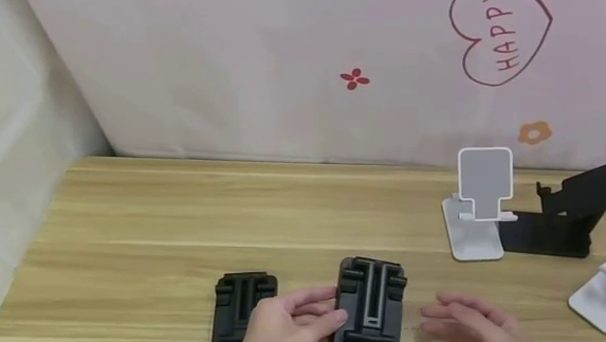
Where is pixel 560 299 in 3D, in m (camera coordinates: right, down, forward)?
(0.311, 0.169, 0.557)

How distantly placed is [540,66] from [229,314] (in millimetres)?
484

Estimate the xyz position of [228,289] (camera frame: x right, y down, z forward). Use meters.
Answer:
(-0.086, 0.152, 0.581)

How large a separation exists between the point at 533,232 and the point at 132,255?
1.652ft

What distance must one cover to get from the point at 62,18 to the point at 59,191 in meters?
0.251

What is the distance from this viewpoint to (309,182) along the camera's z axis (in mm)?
729

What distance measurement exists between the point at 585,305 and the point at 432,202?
244 millimetres

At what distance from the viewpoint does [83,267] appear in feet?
2.113

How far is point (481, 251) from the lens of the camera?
611 mm

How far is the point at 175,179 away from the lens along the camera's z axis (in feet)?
2.470

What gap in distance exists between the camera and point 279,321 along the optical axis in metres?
0.436

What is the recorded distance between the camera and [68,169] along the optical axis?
0.778 meters

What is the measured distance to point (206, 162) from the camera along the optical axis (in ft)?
2.575

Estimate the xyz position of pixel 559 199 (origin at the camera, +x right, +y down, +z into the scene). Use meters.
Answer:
(0.314, 0.036, 0.588)

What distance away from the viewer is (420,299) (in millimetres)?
568

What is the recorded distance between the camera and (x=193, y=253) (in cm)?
63.6
